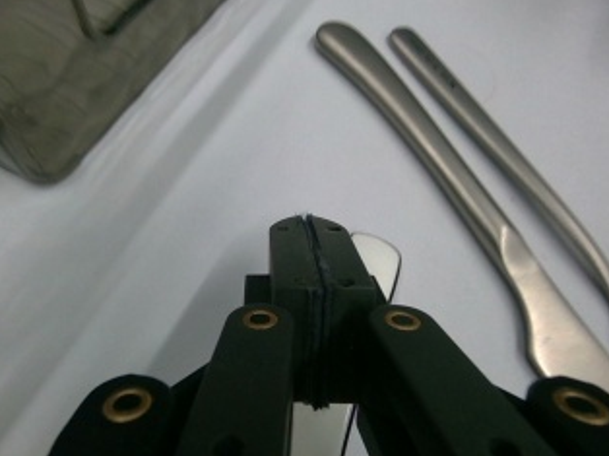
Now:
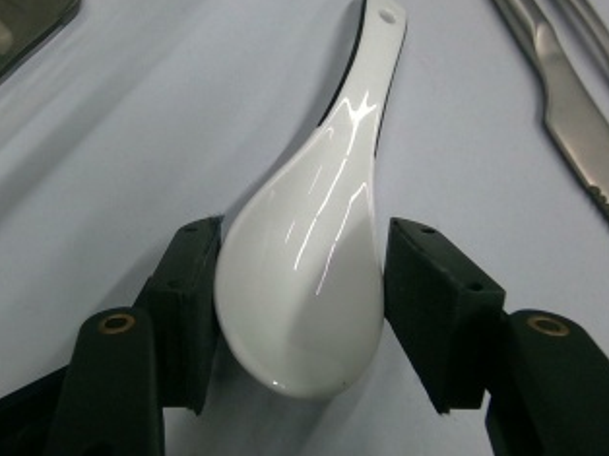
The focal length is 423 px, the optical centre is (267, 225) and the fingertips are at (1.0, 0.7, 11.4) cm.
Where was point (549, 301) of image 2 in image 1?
out of view
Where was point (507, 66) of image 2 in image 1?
[476, 286]
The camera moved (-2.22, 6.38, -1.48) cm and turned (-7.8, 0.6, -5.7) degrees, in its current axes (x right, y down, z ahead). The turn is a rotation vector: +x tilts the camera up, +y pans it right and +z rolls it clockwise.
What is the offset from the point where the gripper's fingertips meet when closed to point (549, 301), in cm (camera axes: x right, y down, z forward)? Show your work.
Same point in image 1: out of view, so can't triangulate
Depth ≈ 12.3 cm
Right of the camera = (x - centre x) * depth / focal length = (549 - 267) * 12.3 / 423 = 8.2 cm
Down from the camera = (y - centre y) * depth / focal length = (301 - 225) * 12.3 / 423 = 2.2 cm
From the fingertips = (right, down, depth) - fingertips = (8.2, 2.2, 12.3) - (1.0, 0.7, 11.4) = (7.2, 1.5, 0.9) cm
Would the fingertips close on that exact spot? no
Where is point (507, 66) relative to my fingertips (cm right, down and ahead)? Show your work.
Same point in image 1: (476, 286)
Lens distortion: small
With the camera's turn undone = (476, 286) rotated by (7.8, -0.6, 5.7) degrees = (464, 248)
Disparity in y = 248 - 66 = 182 px
Pixels from centre = 248 - 225 = 23 px
Depth = (focal length * move down - pixels from centre * move ahead) / disparity = (423 * 6.38 - 23 * (-1.48)) / 182 = (2698.74 - (-34.04)) / 182 = 2732.78 / 182 = 15.0 cm
Right of the camera = (x - centre x) * depth / focal length = (507 - 267) * 15.0 / 423 = 8.5 cm
Down from the camera = (y - centre y) * depth / focal length = (66 - 225) * 15.0 / 423 = -5.6 cm
From the fingertips = (right, down, depth) - fingertips = (8.5, -5.6, 15.0) - (1.0, 0.7, 11.4) = (7.5, -6.3, 3.6) cm
Would the fingertips close on that exact spot? no
